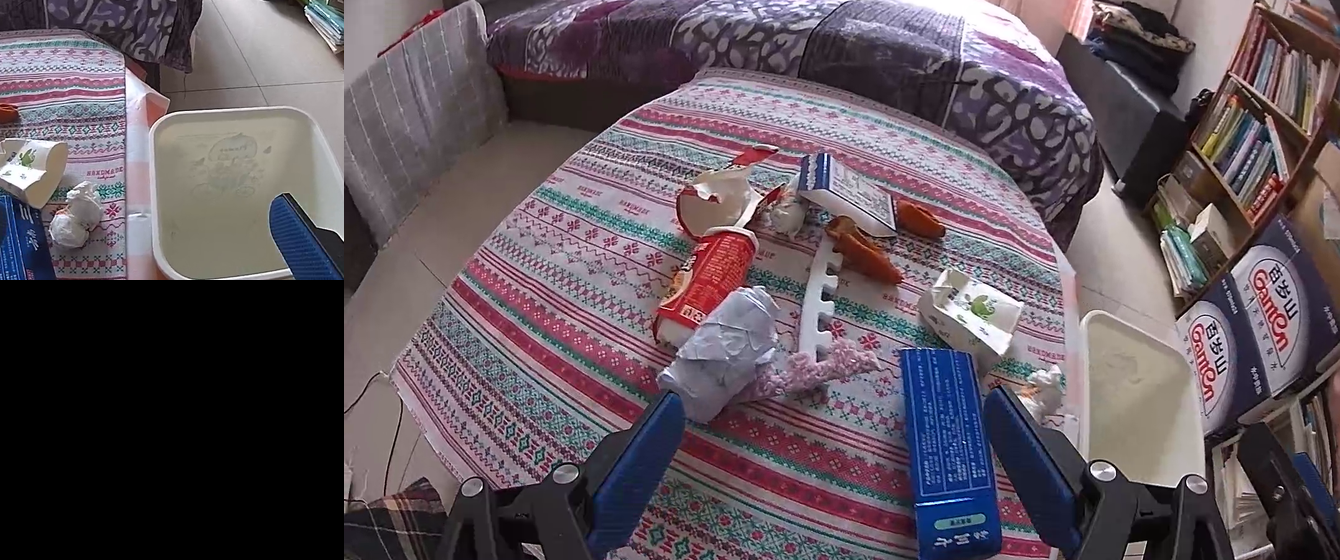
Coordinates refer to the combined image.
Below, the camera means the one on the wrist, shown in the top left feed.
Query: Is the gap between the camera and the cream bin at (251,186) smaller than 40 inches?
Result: yes
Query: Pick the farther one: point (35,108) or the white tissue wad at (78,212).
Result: It's point (35,108).
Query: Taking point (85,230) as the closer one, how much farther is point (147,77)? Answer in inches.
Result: 19.4 inches more distance.
